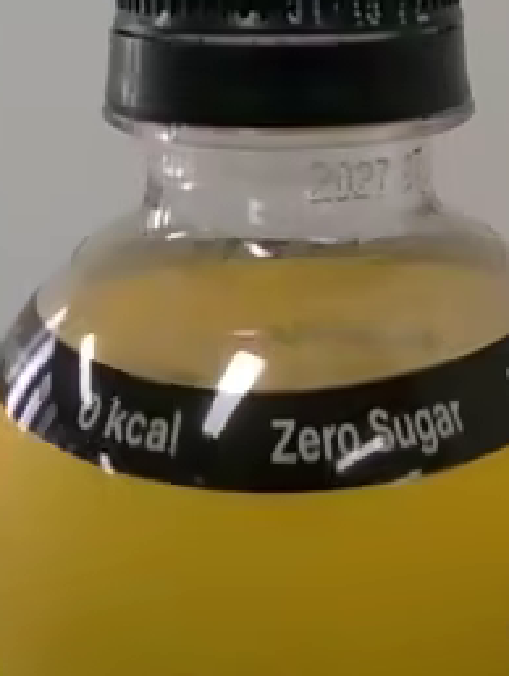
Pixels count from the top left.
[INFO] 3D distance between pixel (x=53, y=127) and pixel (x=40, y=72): 15 mm
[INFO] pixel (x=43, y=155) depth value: 270 mm
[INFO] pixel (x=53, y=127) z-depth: 266 mm
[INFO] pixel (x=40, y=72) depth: 261 mm
